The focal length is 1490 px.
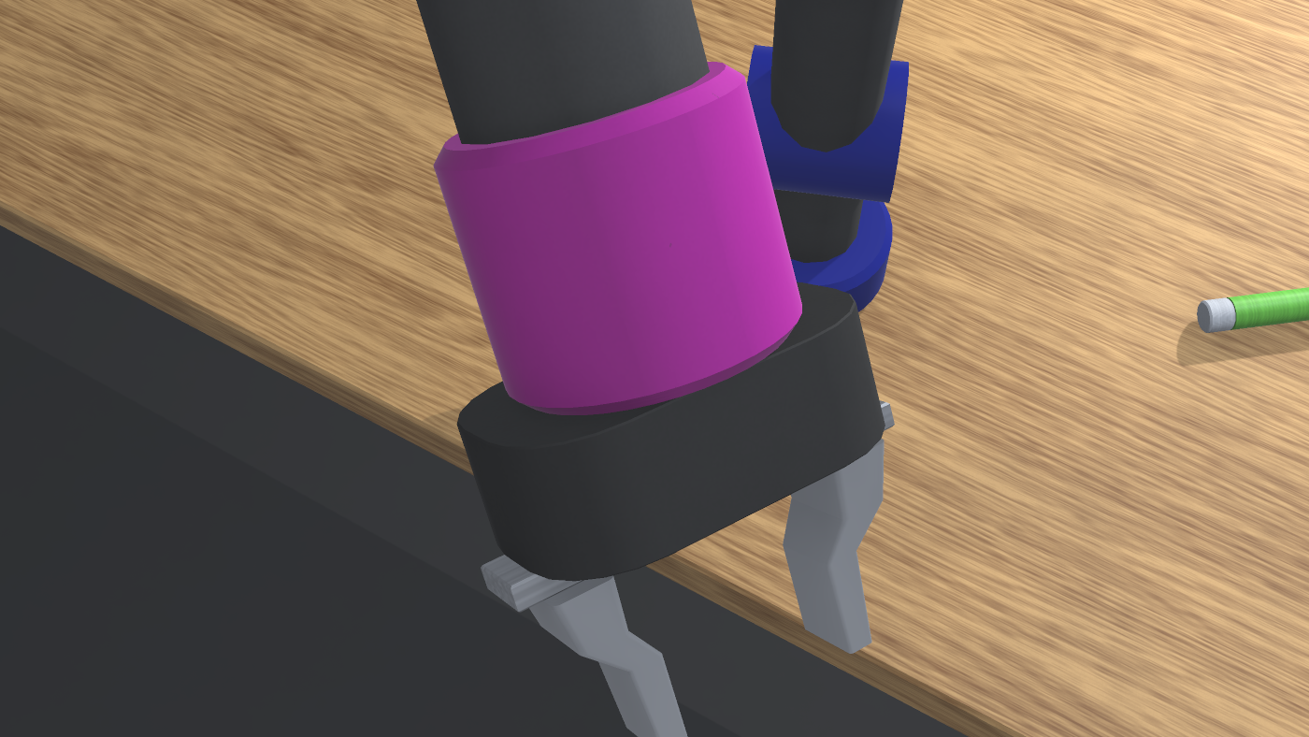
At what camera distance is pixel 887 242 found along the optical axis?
753mm

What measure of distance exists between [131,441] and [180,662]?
0.979ft

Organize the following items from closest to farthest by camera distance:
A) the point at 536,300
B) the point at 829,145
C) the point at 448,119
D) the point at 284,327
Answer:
the point at 536,300 → the point at 829,145 → the point at 284,327 → the point at 448,119

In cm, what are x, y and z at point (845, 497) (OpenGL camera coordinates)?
(4.1, -2.8, -32.0)

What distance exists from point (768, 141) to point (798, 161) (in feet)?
0.055

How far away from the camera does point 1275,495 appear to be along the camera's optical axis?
0.713m

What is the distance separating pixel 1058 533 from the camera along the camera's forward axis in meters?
0.703

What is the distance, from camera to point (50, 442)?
1.793 meters

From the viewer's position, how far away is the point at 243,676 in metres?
1.637

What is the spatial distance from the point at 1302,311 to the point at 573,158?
0.599 meters

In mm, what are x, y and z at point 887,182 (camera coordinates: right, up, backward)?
(105, 84, -671)

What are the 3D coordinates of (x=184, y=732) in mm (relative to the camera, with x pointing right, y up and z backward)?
(-506, -392, -1604)

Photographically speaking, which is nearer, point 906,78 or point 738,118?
point 738,118

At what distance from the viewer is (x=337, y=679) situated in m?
1.634

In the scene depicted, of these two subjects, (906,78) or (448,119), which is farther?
(448,119)

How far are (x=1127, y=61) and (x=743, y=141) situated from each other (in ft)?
2.135

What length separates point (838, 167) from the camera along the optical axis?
0.669m

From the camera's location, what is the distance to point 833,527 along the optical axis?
32.5cm

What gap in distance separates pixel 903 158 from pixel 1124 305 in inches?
5.68

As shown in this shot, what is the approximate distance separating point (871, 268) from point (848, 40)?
186 mm

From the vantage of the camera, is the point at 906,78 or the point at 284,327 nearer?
the point at 906,78

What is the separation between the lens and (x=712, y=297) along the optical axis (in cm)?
27.3

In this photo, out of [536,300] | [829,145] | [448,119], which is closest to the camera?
[536,300]
